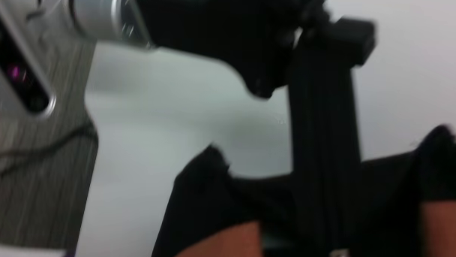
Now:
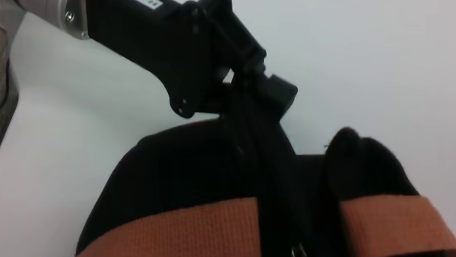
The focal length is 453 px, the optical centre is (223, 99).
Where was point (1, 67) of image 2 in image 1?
hidden
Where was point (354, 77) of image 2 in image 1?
[431, 50]
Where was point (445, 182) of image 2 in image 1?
out of view
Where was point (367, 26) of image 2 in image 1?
out of view
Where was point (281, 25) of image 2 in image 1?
[342, 7]
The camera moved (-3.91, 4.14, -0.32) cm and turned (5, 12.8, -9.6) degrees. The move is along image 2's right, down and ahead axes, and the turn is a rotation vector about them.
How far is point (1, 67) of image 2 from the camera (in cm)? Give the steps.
Match in image 1: hidden, so can't triangulate
Depth ≈ 120.4 cm
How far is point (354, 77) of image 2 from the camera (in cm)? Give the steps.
Match in image 1: (431, 50)
Lens distortion: small
With the camera's turn undone = (431, 50) rotated by (-5, -12.8, 9.6) degrees = (320, 116)
Parallax in y = 116 - 77 = 39 px
Pixels from centre = 116 - 99 = 17 px
Depth = (focal length × move down - pixels from centre × move ahead) / parallax = (453 × 4.14 - 17 × (-0.32)) / 39 = (1875.42 - (-5.44)) / 39 = 1880.86 / 39 = 48.2 cm
